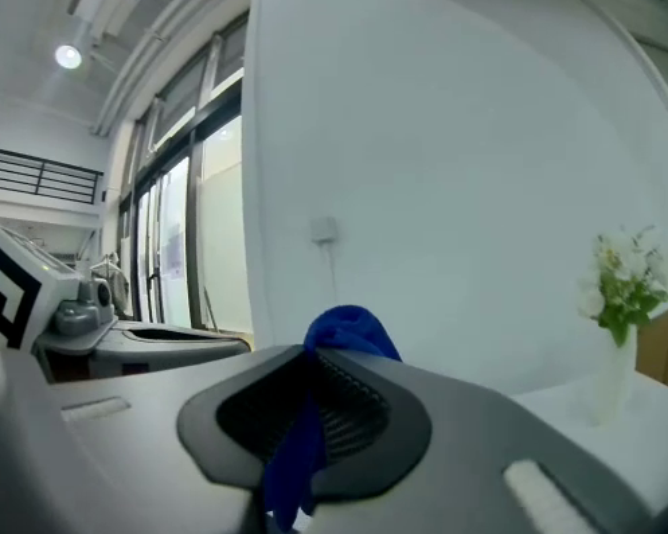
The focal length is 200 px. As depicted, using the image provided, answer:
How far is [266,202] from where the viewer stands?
77.1 centimetres

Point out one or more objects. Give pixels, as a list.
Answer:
- blue cloth (348,327)
- vase (613,378)

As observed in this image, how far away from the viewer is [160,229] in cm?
167.8

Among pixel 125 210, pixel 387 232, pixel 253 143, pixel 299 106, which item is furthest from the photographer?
pixel 125 210

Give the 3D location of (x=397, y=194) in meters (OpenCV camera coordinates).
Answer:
(0.199, -0.220, 0.596)

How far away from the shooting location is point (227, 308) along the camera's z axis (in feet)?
4.37

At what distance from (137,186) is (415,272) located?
3.43 meters

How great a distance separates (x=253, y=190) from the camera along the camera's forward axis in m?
0.79

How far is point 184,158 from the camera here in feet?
5.06

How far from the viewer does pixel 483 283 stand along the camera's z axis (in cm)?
51.7

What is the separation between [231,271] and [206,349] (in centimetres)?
135.3

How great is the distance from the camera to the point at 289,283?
29.16 inches

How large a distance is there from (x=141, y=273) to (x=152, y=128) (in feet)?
7.34

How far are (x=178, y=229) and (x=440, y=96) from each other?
2.08 m

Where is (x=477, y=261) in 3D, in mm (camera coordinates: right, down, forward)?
(406, -8, 522)

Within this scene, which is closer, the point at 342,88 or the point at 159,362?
the point at 159,362

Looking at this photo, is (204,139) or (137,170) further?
(137,170)

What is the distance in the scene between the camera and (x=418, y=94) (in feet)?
1.75
